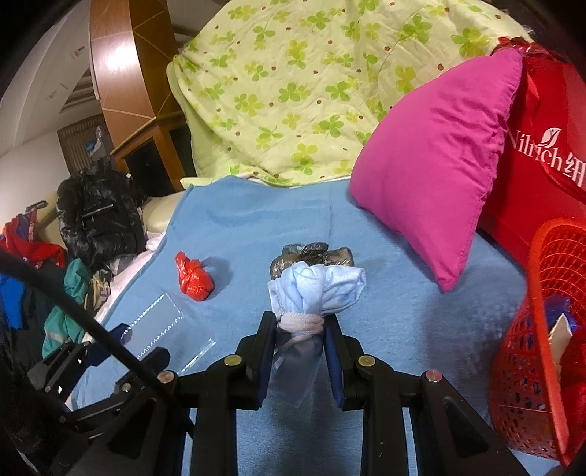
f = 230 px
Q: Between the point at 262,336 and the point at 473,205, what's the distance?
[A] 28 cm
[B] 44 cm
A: [A] 28 cm
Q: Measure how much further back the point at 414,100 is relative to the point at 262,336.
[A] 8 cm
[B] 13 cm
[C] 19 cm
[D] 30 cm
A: [C] 19 cm
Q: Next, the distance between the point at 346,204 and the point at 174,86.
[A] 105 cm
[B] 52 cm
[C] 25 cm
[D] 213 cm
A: [A] 105 cm
